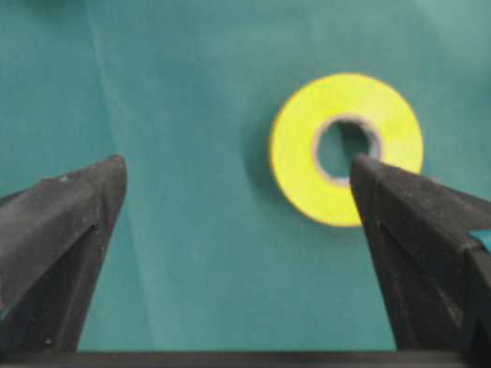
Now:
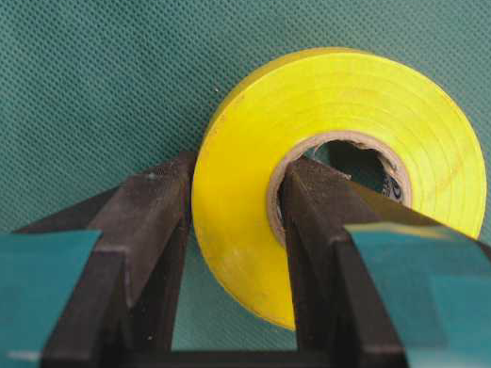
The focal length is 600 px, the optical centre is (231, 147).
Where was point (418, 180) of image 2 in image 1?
moved
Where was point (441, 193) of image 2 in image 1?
moved
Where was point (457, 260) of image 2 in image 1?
on the gripper
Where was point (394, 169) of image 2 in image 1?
moved
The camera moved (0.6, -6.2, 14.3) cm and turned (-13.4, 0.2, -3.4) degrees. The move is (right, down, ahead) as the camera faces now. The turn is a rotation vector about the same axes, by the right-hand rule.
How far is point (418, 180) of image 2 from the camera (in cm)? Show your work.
Same point in image 1: it moved, so can't triangulate
Depth by eye: about 12.9 cm
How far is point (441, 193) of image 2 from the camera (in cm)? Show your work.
Same point in image 1: it moved, so can't triangulate
Depth by eye: about 13.0 cm
